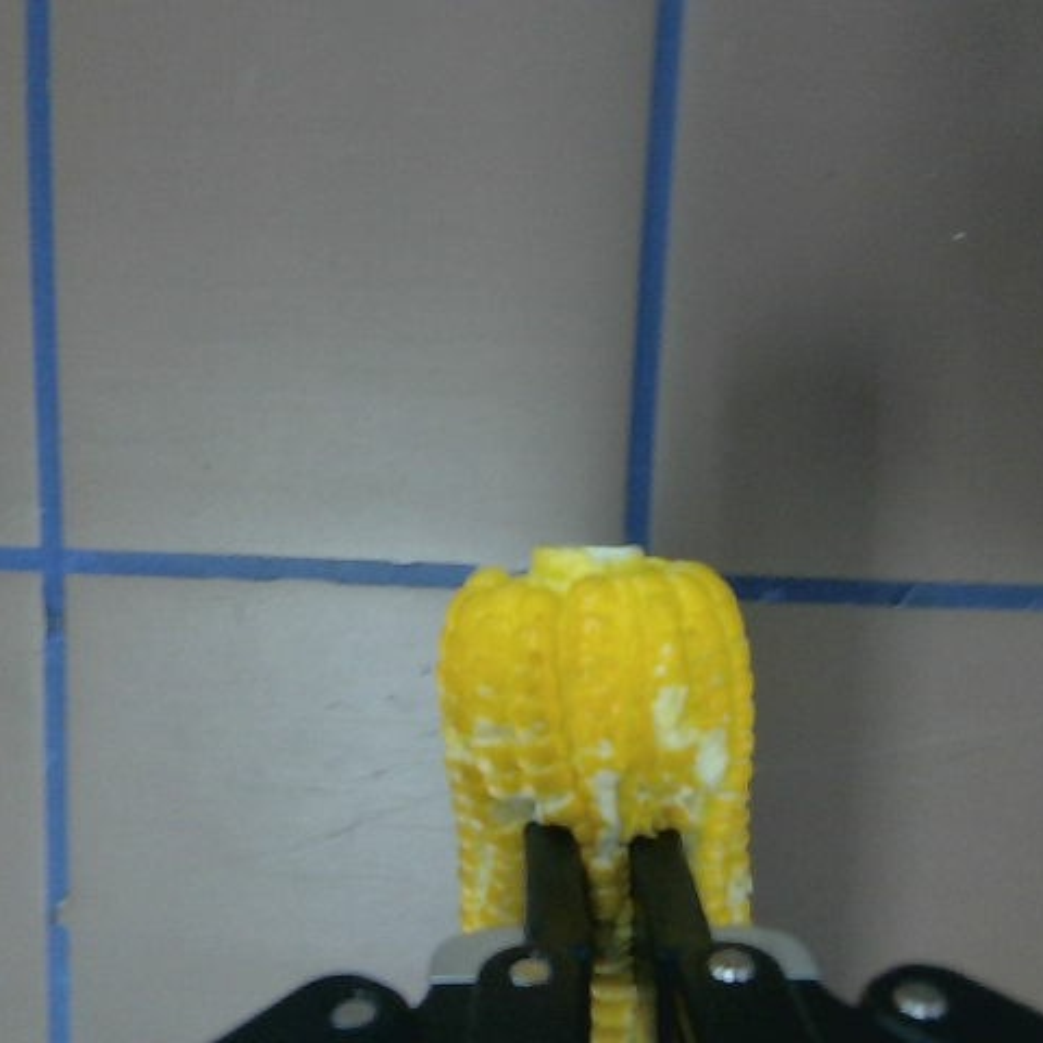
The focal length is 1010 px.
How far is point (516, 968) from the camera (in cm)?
11.9
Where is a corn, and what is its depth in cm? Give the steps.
Position in the image: (594, 672)
Edge pixels: (453, 795), (746, 795)
Size in the image = 746 − 453 = 293 px
Physical size ≈ 4.6 cm
Distance = focal length × physical size / size in the image = 1010 × 4.6 / 293 = 15.9 cm
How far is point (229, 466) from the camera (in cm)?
39.7
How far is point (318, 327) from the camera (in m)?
0.391
